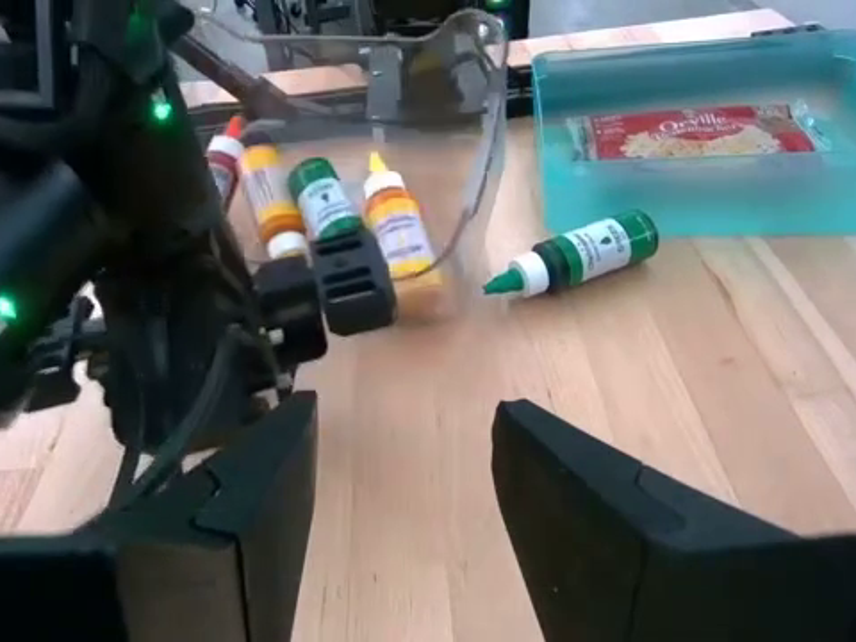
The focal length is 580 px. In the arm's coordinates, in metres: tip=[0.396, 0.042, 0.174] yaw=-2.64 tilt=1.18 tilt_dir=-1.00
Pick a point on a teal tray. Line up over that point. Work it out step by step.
Teal tray: pixel (847, 189)
Spot straight below the gripper: below the picture
Gap right in the picture ≈ 0.281 m
Gap up in the picture ≈ 0.257 m
Picture right, in the arm's axes = (cos(yaw), sin(yaw)) = (cos(-2.64), sin(-2.64)) = (-0.877, -0.481)
Picture up, in the arm's axes = (-sin(yaw), cos(yaw)) = (0.481, -0.877)
Move = gap right × picture right + gap up × picture up = 0.281 × (-0.877, -0.481) + 0.257 × (0.481, -0.877) = (-0.123, -0.361) m
New position = tip + move = (0.396, 0.042) + (-0.123, -0.361) = (0.273, -0.319) m
Distance to move = √((-0.123)² + (-0.361)²) = 0.381 m
Lined up already (within 0.02 m)? 0.381 ≥ 0.02, so no
